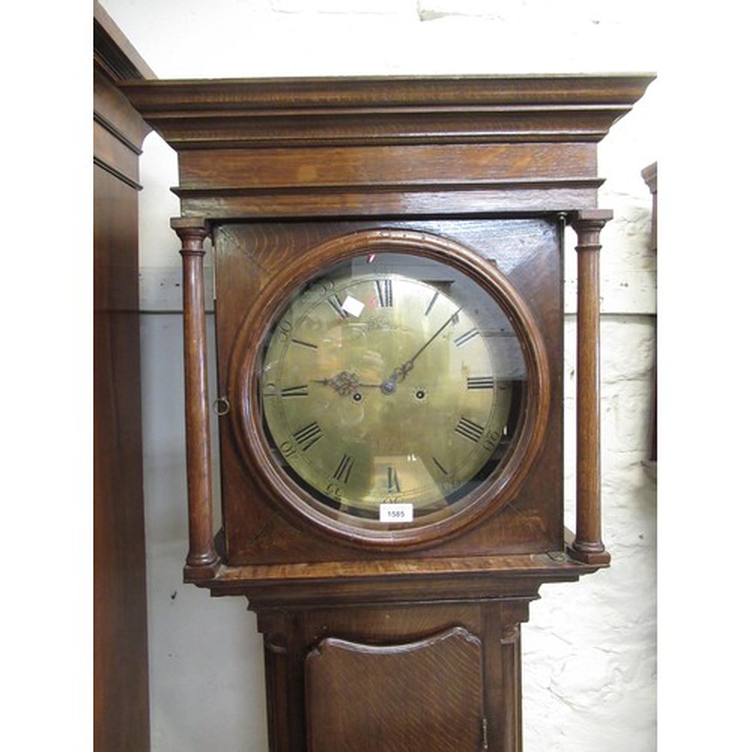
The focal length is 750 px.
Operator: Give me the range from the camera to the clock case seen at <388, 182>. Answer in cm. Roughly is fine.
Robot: 84
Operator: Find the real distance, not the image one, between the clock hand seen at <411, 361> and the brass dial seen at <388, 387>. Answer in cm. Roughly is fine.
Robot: 4
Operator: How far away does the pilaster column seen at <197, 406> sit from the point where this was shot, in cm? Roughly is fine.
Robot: 84
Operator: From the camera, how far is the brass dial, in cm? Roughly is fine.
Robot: 86
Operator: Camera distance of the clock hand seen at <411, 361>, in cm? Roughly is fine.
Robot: 86
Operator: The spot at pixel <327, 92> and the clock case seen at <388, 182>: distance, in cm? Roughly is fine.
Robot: 12
